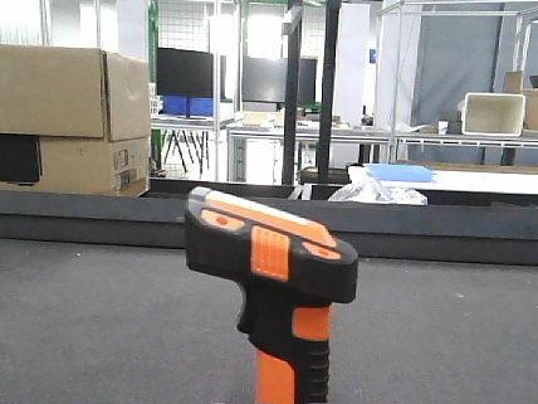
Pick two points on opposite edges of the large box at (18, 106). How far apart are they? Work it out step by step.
Physical span ≈ 21.8 cm
Endpoints: (15, 188), (22, 46)
Apparent span = √((22 - 15)² + (188 - 46)²) = 142 px
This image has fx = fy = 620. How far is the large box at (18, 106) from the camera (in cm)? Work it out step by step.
Depth = focal length · physical span / apparent span = 620 · 21.8 / 142 = 95.2 cm
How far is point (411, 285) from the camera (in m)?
0.829
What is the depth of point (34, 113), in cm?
96.4
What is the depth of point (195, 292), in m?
0.775
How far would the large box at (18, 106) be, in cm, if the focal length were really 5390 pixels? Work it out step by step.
Depth = focal length · physical span / apparent span = 5390 · 21.8 / 142 = 827.5 cm
